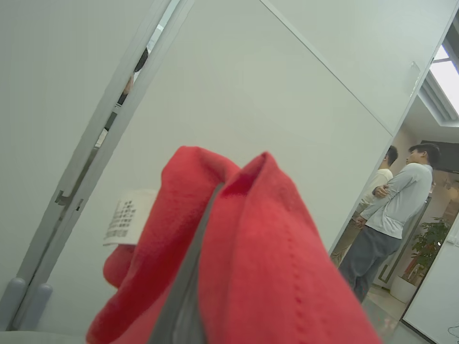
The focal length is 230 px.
[request] width of the shirt at 387,213?
[reply] 0.27 m
[request] Along its longest axis, how long is the shirt at 387,213?
[reply] 0.60 m
[request] How far off is the clothing at 375,245 from the shirt at 387,213?
[reply] 0.27 m
